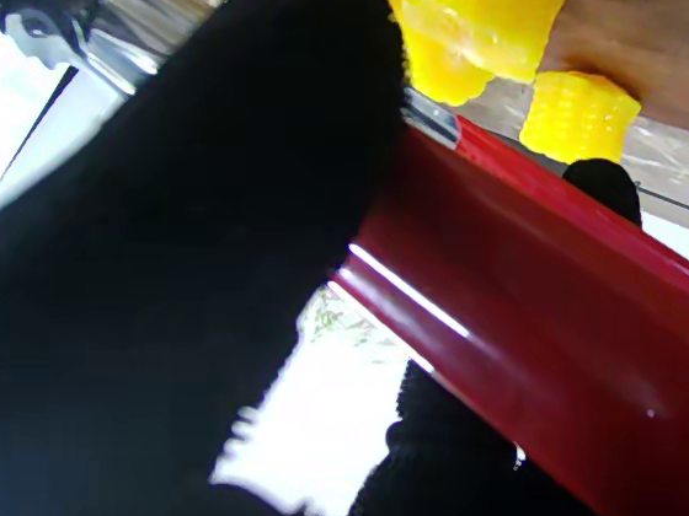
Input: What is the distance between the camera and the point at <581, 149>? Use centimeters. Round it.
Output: Approximately 26 centimeters.
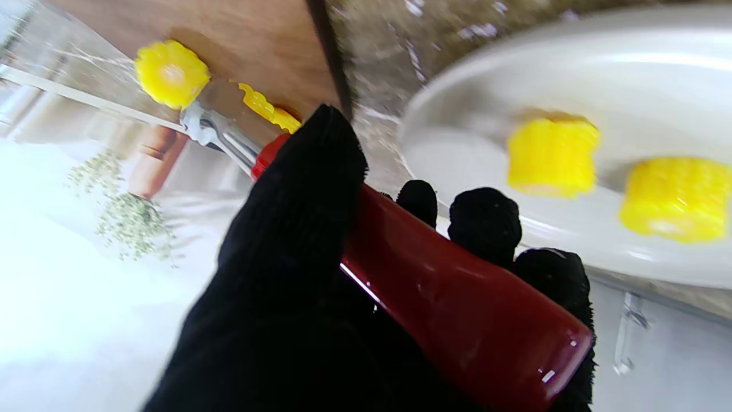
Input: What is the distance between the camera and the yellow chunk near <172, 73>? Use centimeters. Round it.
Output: Approximately 23 centimeters.
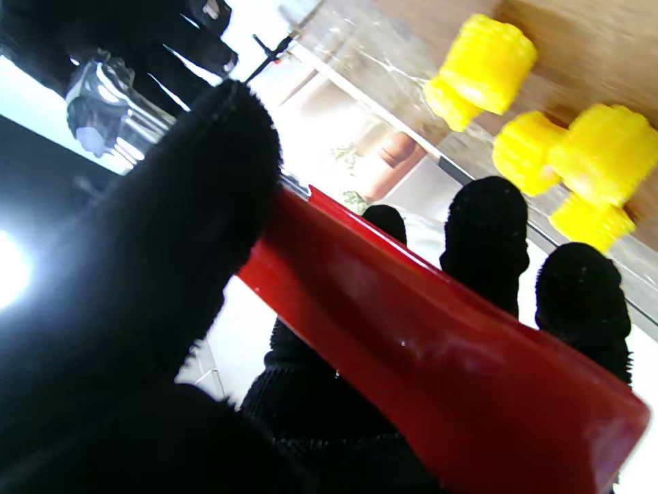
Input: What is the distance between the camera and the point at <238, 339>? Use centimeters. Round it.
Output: Approximately 78 centimeters.
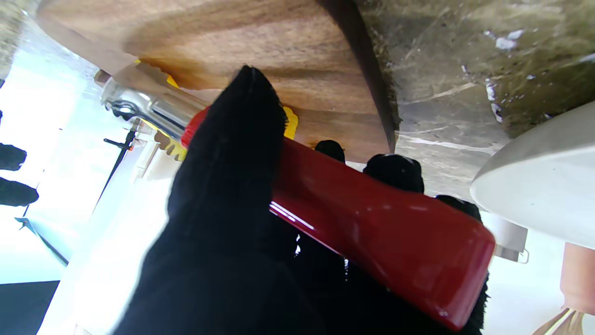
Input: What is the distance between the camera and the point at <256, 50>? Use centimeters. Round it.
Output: Approximately 13 centimeters.
